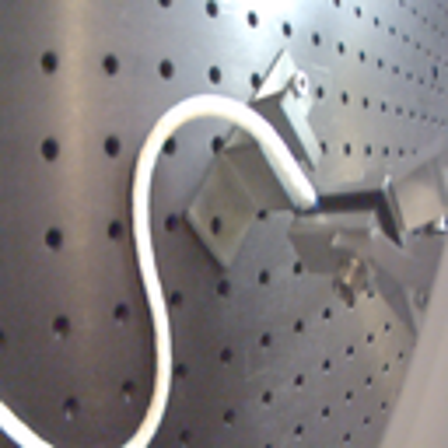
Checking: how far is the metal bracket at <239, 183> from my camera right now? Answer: 16.7 cm
